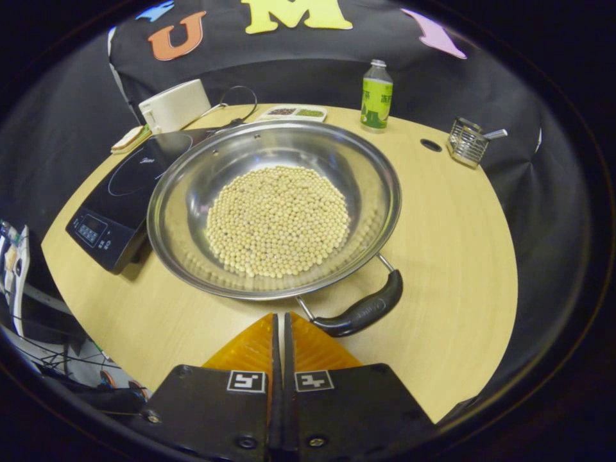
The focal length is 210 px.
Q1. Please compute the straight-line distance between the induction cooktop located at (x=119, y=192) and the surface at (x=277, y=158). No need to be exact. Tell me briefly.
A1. About 0.27 m apart.

